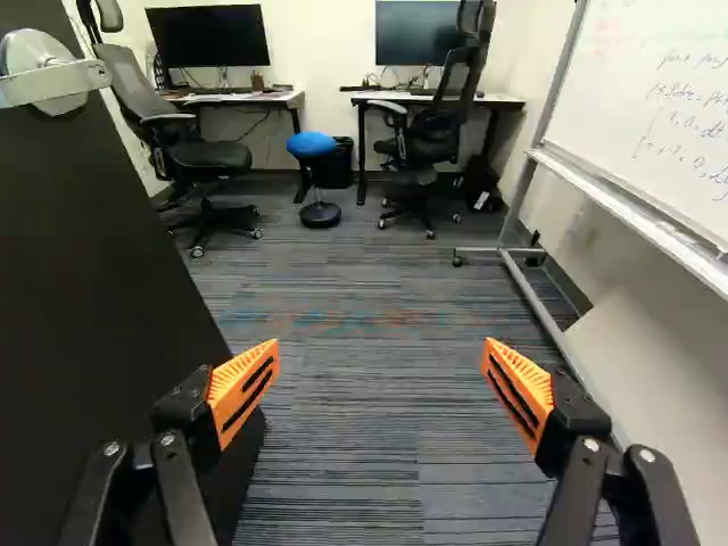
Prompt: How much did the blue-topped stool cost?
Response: I can't tell its price from the photo.

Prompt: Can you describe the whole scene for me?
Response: This is an office space with striped grey carpet, where two desks with monitors and dark office chairs stand against a pale wall, with a blue-seated stool between them. A whiteboard on a wheeled frame is on the right and a large dark panel is on the left. Two orange gripper fingers reach in from the bottom of the view.

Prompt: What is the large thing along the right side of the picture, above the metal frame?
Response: A whiteboard with handwriting

Prompt: How far is the blue-seated stool located at column 311, row 146 from where the picture was taken? Give it in metres. Roughly is fine.
Response: 1.7

Prompt: Checking: how far is the blue-seated stool located at column 311, row 146 from the office chair located at column 193, row 157? Give it in metres. Roughly is fine.
Response: 0.7

